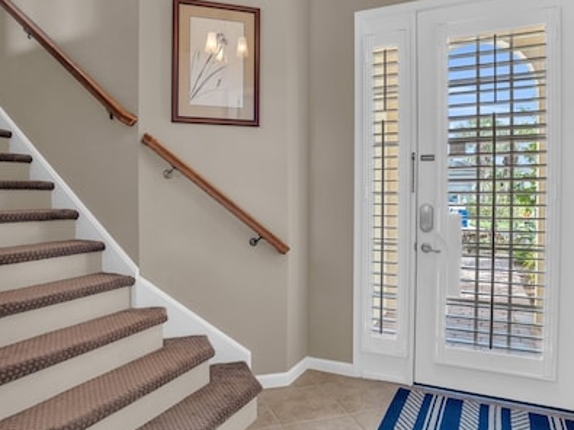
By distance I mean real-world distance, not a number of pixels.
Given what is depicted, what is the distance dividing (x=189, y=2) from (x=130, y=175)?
3.39ft

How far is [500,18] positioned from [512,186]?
0.92 meters

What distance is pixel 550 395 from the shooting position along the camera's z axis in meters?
2.69

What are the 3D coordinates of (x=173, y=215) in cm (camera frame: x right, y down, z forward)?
(-65, 0, 276)

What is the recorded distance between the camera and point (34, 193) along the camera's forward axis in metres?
2.87

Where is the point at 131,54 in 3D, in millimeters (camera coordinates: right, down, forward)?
(-870, -898, 2662)

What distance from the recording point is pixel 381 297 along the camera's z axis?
306 centimetres

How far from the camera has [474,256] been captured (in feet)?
9.17

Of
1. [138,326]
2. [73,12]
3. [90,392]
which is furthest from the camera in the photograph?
[73,12]

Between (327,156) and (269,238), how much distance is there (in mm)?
708

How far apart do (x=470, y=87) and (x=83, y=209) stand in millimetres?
2325

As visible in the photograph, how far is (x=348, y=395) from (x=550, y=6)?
2.38 metres

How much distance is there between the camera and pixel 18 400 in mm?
1788

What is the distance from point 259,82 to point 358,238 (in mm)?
1137

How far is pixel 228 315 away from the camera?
9.44 ft

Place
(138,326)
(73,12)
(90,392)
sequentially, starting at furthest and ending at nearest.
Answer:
(73,12) → (138,326) → (90,392)

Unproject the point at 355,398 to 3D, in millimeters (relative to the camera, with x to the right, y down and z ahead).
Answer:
(382, 1033, 2825)

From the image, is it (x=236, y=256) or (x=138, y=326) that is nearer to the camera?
(x=138, y=326)

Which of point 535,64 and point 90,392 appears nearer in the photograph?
point 90,392

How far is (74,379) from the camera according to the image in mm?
2030

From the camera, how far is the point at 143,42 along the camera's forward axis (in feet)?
8.67

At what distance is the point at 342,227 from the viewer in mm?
3122
